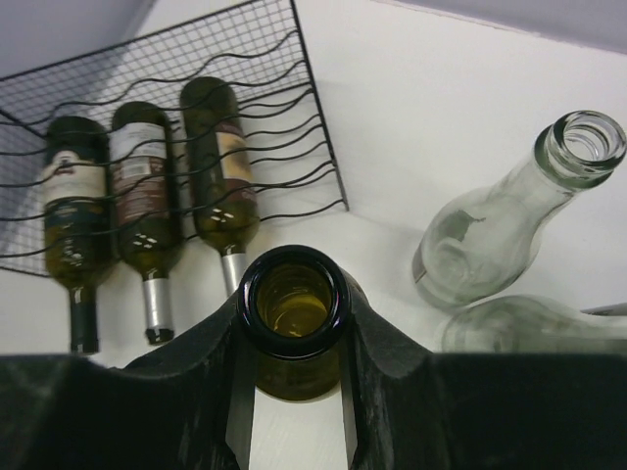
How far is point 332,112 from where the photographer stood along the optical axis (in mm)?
514

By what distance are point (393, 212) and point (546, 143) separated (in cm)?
30.3

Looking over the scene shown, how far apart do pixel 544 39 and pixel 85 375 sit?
24.78 inches

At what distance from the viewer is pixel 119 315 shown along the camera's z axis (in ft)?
1.57

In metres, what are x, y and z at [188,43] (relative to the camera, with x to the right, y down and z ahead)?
(-0.193, -0.292, 0.576)

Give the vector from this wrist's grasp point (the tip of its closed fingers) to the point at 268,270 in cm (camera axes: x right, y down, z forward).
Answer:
(-1.1, -0.8, -1.1)

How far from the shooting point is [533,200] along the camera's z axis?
192mm

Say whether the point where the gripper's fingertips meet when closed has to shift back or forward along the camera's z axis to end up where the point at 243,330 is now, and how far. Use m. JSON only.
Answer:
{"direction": "back", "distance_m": 0.039}

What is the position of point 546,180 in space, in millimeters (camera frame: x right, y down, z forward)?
(104, -25, 172)

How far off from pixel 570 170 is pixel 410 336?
11.78 inches

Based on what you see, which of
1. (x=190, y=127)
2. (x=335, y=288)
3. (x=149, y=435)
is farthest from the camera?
(x=190, y=127)

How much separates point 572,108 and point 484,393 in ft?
1.83

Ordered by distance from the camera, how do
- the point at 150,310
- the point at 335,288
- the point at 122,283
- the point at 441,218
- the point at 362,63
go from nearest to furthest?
the point at 335,288 → the point at 441,218 → the point at 150,310 → the point at 122,283 → the point at 362,63

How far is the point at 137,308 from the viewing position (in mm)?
477

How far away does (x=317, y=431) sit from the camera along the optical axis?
1.348 ft

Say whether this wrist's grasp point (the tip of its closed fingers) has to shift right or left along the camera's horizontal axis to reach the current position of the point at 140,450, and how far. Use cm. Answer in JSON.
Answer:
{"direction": "left", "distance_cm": 1.8}

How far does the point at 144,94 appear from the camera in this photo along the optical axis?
563 millimetres

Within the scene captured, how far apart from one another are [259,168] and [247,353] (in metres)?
0.41

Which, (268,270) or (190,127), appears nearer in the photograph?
(268,270)

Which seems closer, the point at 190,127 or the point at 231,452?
the point at 231,452

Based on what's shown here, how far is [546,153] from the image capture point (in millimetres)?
162

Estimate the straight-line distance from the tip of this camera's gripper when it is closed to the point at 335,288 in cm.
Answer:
2.2

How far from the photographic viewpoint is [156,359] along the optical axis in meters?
0.08

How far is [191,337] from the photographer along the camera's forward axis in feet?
0.30

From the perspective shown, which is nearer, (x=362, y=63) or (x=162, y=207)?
(x=162, y=207)

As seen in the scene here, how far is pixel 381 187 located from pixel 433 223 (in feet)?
0.54

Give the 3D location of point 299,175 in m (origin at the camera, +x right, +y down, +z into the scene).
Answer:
(-0.022, -0.079, 0.495)
